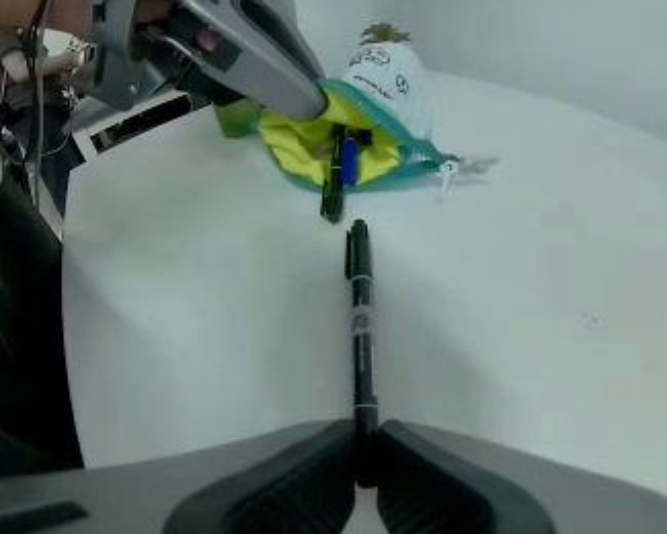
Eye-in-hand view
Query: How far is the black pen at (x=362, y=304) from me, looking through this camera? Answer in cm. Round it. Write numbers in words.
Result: Fifteen centimetres.
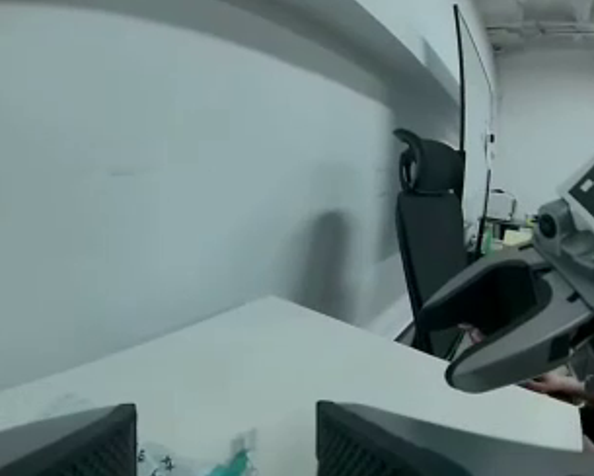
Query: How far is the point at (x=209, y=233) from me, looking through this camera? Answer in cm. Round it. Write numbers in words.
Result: Sixty centimetres.
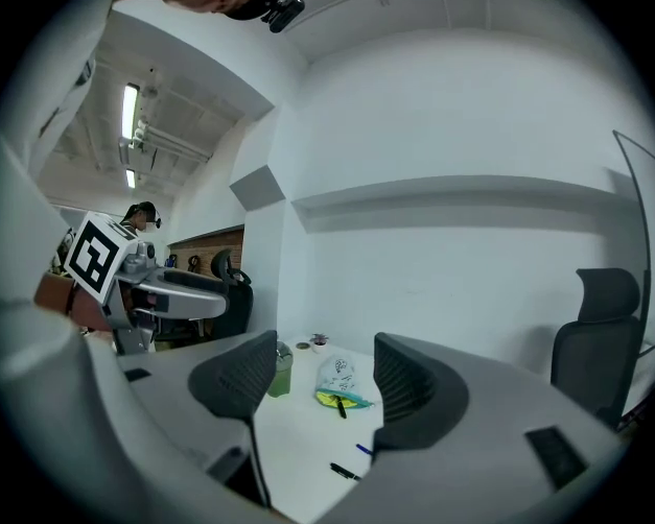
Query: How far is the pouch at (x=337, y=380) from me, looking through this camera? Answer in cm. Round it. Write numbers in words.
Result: Forty-one centimetres.
